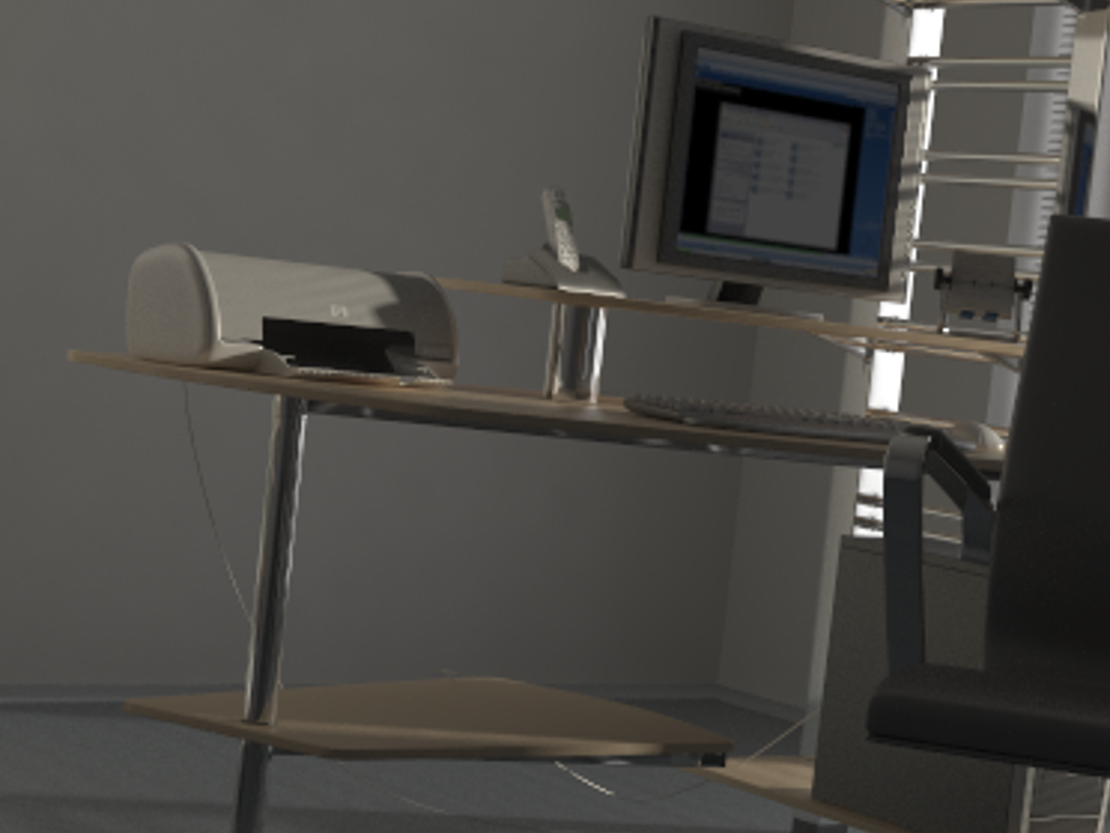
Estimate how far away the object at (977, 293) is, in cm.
417.4
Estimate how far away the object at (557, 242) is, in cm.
388.1
